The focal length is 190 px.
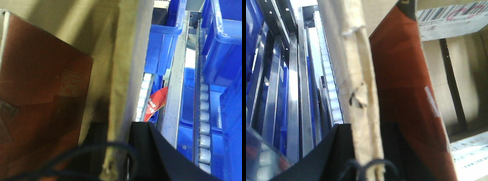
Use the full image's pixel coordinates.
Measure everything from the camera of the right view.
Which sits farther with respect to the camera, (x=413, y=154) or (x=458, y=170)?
(x=458, y=170)

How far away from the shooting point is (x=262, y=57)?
589 mm

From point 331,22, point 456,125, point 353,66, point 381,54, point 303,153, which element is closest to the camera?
point 353,66

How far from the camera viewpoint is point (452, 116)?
27.5cm

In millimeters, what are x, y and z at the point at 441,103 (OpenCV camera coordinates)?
(115, 31, 274)

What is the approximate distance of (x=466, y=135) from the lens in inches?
10.13

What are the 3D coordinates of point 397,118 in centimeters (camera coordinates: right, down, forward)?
(2.9, 3.0, 15.7)

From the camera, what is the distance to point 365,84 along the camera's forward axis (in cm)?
7.3

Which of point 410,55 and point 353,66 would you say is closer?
point 353,66

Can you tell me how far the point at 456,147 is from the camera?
22.9 centimetres

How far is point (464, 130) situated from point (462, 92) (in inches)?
2.17

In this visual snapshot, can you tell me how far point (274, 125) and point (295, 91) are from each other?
0.359 feet

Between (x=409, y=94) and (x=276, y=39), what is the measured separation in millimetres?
703

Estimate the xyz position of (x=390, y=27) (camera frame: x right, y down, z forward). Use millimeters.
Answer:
(18, -36, 124)

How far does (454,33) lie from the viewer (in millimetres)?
264

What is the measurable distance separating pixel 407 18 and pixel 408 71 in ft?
0.10

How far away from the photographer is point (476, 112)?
278 millimetres

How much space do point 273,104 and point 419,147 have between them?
0.45m

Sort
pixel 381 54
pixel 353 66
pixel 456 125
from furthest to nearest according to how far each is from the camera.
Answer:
pixel 456 125
pixel 381 54
pixel 353 66

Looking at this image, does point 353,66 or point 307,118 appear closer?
point 353,66

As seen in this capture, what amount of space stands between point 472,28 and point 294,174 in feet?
0.93

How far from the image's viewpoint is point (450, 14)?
0.717 feet

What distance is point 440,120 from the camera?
0.353 feet
